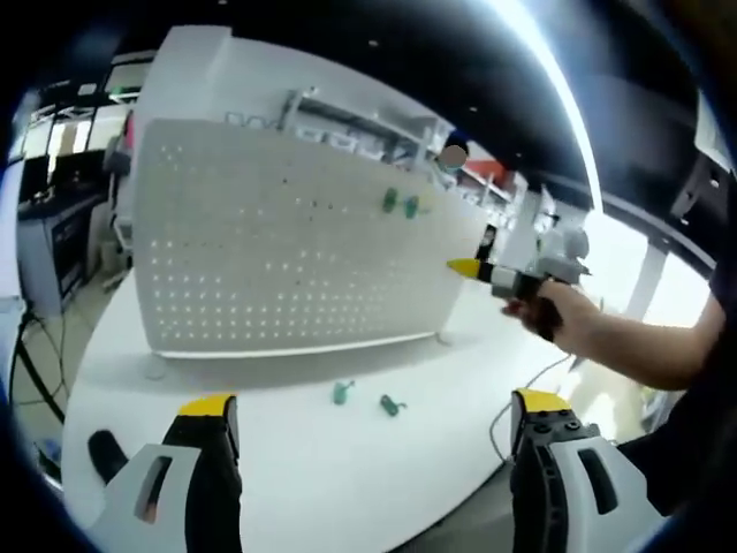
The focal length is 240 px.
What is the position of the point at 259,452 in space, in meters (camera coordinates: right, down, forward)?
(-0.149, 0.226, 0.241)

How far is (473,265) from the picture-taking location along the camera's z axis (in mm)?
306

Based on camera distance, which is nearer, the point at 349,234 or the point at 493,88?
the point at 349,234

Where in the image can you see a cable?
(493, 441)

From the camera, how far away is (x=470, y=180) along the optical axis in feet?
11.434

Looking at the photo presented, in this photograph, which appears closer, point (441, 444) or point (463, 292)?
point (441, 444)

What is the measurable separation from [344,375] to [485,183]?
12.918ft

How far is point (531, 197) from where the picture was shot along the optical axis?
433.8 centimetres

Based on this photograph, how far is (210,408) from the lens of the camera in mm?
78

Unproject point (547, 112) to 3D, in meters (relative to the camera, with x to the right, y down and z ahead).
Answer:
(2.190, -2.112, 1.900)

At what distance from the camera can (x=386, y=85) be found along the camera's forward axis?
246.6 centimetres

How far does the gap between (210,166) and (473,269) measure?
0.372 meters

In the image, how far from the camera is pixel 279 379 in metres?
0.378

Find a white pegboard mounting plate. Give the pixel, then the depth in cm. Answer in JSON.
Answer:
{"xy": [276, 248], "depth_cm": 34.3}

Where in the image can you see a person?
(453, 159)

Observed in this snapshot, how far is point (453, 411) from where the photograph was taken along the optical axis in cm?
41.2

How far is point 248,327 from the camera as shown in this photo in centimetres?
37.4

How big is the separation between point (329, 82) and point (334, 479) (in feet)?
10.716

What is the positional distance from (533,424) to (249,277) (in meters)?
0.372

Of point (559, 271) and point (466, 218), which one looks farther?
point (466, 218)

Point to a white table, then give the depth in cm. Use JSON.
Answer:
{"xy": [288, 461], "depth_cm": 24.6}
